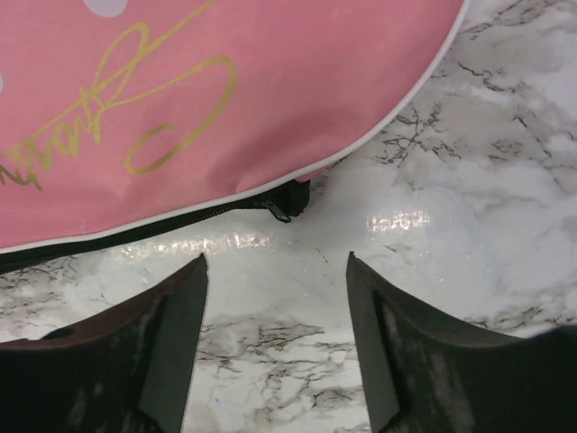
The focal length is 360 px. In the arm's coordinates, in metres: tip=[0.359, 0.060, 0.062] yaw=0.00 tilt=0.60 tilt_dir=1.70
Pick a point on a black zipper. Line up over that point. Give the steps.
Black zipper: pixel (287, 200)
Spot straight below the gripper: (287, 231)
Offset right in the image ≈ 0.001 m
Offset up in the image ≈ 0.020 m
Image right, in the arm's axes = (cos(yaw), sin(yaw)) = (cos(0.00), sin(0.00)) = (1.000, 0.000)
Image up, in the arm's axes = (-sin(yaw), cos(yaw)) = (0.000, 1.000)
Move = offset right × image right + offset up × image up = 0.001 × (1.000, 0.000) + 0.020 × (0.000, 1.000) = (0.001, 0.020) m
Goal = tip + move = (0.359, 0.060) + (0.001, 0.020) = (0.360, 0.080) m
Length of the move = √(0.001² + 0.020²) = 0.02002 m
Lined up already (within 0.02 m)? 0.02002 ≥ 0.02, so no
